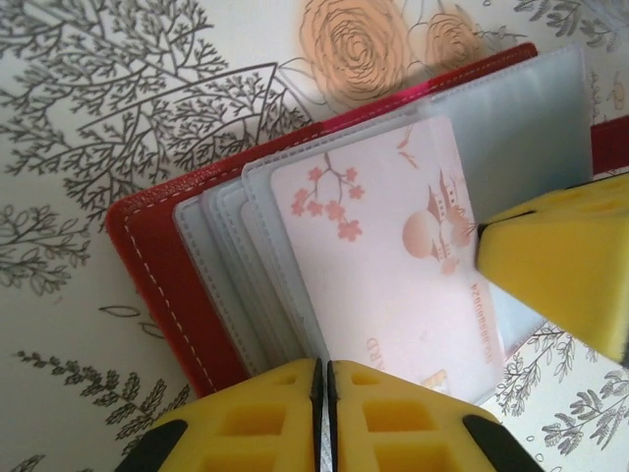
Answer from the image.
the pinkish credit card at pixel (383, 246) distance from fingertips: 3.5 cm
shift to point the gripper at the red card holder at pixel (167, 256): 3.3 cm to the left, 3.3 cm up
